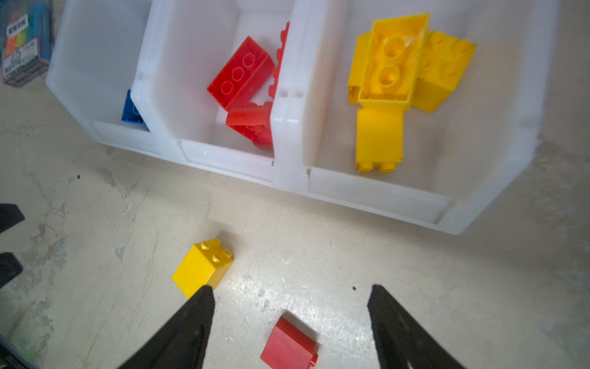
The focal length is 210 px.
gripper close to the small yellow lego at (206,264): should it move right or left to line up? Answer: left
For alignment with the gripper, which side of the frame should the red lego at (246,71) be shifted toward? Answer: right
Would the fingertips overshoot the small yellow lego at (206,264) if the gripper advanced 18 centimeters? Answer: yes
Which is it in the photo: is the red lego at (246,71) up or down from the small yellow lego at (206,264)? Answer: up
